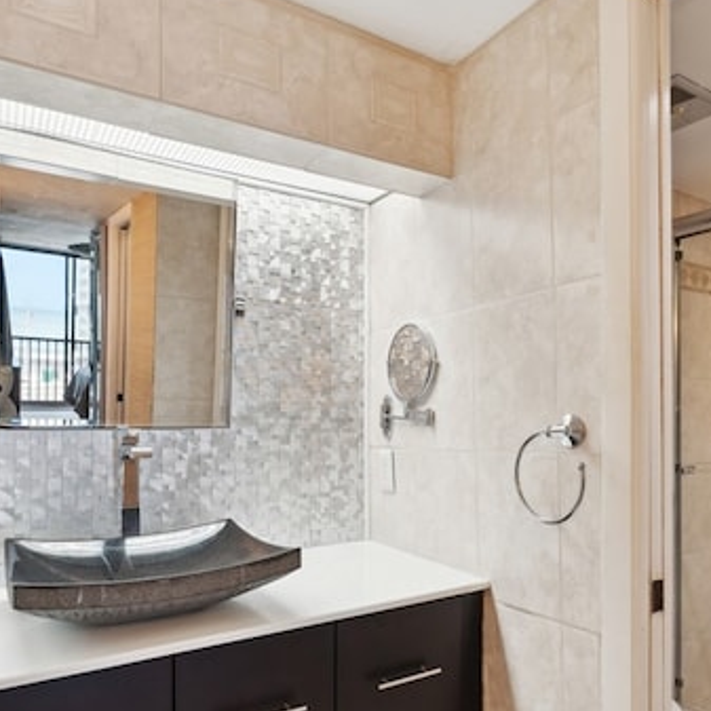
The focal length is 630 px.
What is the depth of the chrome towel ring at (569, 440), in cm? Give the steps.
Edges: (564, 414), (563, 524)
True span ≈ 23.8 cm
Apparent span = √((564 − 563)² + (524 − 414)²) = 110 px
Distance from the camera = focal length × true span / apparent span = 630 × 23.8 / 110 = 136.3 cm
